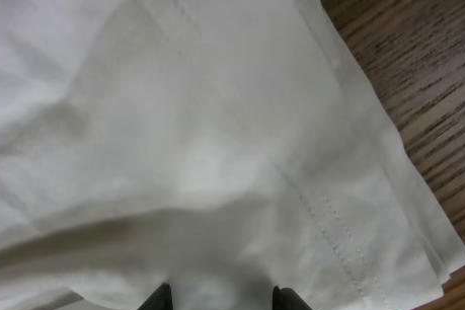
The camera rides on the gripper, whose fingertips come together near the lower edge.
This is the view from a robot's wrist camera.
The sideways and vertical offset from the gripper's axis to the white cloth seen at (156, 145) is 2.1 cm left and 4.1 cm up.
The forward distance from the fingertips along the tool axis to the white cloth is 1.8 cm.
